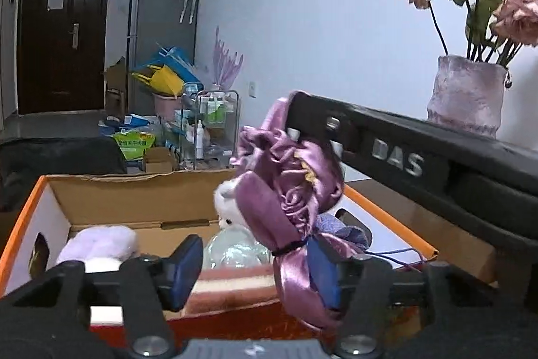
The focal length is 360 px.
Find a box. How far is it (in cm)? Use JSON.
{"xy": [156, 161], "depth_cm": 206.5}
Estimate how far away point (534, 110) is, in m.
0.55
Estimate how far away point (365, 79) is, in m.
1.05
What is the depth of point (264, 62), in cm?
167.8
